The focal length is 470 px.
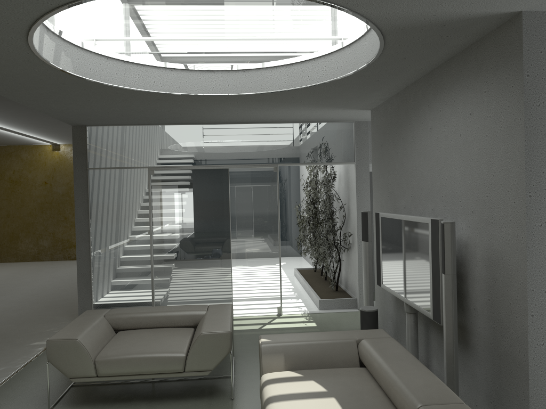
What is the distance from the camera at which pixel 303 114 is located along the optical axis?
606 centimetres

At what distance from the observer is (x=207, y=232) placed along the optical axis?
654cm

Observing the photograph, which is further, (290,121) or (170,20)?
(290,121)

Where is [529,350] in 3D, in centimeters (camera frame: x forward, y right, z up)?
(277, 150, -85)

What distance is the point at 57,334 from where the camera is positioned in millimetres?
3907

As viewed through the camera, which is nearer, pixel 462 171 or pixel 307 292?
pixel 462 171

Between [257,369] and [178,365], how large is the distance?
3.26 feet

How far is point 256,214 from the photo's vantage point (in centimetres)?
658

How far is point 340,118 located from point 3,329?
5307 millimetres

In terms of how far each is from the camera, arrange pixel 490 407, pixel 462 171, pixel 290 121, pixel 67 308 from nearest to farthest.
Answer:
1. pixel 490 407
2. pixel 462 171
3. pixel 290 121
4. pixel 67 308

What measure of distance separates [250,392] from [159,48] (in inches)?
120

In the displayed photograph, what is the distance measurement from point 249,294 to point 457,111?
3996mm

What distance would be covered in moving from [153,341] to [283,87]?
8.65 ft

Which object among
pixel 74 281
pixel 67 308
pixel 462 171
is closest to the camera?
pixel 462 171

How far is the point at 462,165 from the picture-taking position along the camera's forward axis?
3525 millimetres

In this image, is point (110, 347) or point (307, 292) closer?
point (110, 347)

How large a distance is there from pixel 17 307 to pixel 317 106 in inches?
228

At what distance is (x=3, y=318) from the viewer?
684 cm

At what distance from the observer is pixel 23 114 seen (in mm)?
8688

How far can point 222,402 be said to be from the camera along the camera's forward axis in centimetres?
385

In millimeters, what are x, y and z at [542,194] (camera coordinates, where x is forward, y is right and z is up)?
(2760, 1574, 58)

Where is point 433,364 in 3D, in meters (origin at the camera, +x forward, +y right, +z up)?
(4.17, 1.41, -1.41)

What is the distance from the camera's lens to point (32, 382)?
4.38 m
